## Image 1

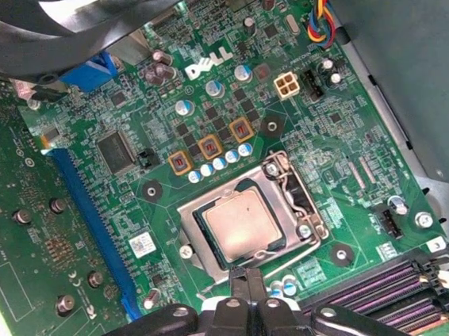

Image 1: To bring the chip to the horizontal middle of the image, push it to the right.
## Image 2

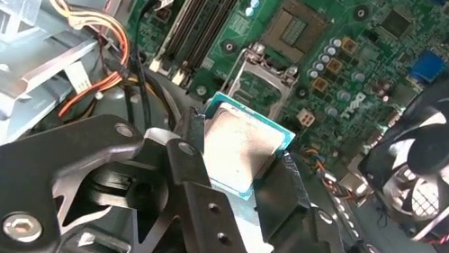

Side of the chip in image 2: right.
